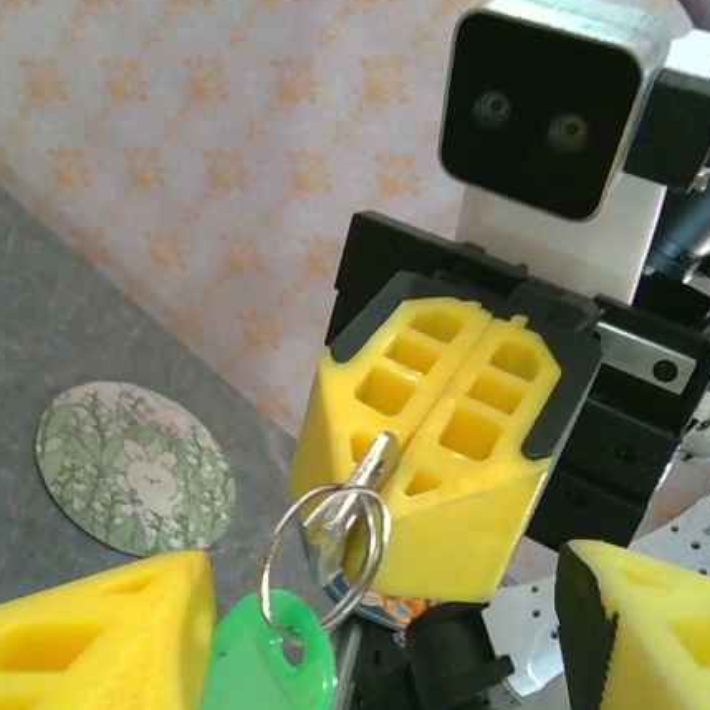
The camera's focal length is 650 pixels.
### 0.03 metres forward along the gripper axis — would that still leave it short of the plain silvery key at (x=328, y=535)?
nope

